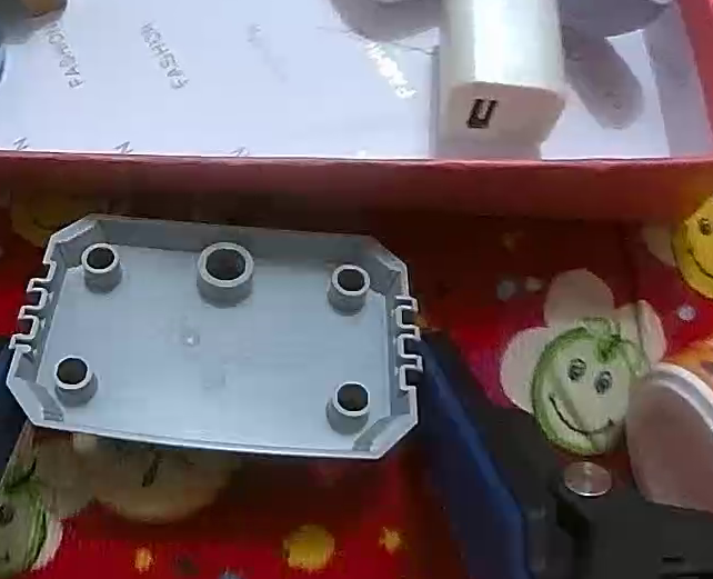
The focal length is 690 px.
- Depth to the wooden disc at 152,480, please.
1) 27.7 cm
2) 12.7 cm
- 2
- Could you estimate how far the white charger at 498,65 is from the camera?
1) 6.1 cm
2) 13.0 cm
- 2
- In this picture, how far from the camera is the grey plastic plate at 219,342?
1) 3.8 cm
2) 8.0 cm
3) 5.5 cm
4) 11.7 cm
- 4
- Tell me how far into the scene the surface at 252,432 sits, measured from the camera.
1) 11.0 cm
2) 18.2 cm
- 1
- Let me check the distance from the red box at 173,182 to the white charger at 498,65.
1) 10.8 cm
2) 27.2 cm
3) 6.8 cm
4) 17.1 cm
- 3
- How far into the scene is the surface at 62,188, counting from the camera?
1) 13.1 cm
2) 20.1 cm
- 1
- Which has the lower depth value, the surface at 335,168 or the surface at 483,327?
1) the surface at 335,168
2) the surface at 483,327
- 1
